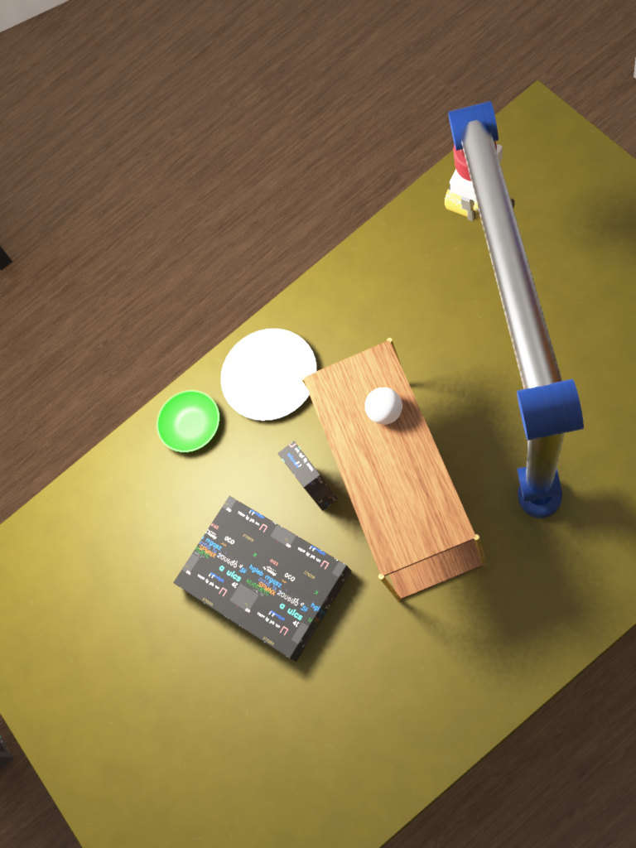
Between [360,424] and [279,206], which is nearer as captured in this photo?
[360,424]

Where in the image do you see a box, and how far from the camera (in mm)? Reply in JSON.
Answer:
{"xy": [307, 475], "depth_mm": 1937}

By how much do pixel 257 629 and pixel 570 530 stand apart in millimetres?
631

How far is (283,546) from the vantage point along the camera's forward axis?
6.638ft

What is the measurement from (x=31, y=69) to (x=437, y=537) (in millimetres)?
2837

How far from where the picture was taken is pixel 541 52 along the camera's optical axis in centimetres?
337.6

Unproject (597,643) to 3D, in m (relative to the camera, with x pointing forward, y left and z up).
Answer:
(1.893, -0.513, -0.402)

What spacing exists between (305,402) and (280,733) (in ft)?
2.21

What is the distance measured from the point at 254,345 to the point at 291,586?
54.8 centimetres

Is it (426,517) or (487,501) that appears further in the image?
(487,501)

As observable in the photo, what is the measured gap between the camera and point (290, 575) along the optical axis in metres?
2.00

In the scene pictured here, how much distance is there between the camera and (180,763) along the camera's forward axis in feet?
6.50

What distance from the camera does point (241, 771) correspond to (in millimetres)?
1951

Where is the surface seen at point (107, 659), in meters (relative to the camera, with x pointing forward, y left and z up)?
(2.081, 0.426, -0.476)

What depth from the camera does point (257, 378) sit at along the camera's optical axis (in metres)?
2.22

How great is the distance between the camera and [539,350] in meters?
1.31

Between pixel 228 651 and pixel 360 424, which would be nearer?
pixel 360 424

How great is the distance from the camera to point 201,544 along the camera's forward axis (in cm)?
206.0
